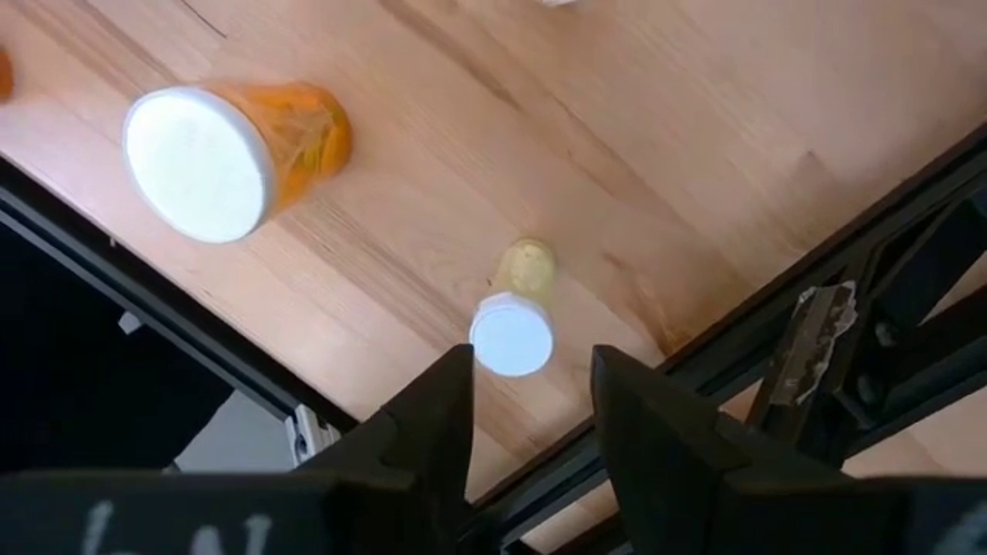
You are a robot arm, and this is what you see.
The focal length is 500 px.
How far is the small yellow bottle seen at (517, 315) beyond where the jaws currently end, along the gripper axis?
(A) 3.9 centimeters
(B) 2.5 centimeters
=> (A)
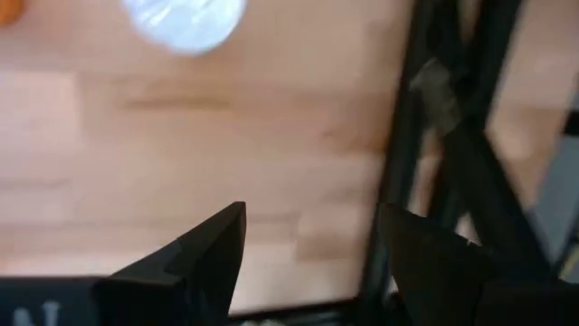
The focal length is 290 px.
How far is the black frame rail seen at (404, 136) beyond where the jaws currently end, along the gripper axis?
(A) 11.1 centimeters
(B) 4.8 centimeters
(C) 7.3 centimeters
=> (A)
